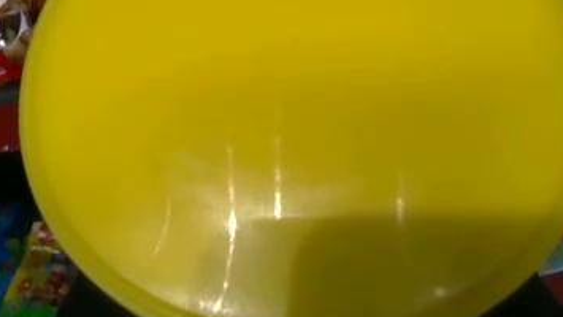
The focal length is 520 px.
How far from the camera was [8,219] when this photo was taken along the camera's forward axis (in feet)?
2.763

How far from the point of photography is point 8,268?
78.9cm

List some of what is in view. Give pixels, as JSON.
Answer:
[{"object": "yellow-lidded can", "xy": [305, 102]}]

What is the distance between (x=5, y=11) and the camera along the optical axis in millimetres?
421

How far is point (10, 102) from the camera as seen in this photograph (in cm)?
41.9

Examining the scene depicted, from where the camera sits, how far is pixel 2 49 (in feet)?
1.381

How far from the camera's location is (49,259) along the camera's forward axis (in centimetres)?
77.5

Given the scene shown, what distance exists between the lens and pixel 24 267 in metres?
0.774
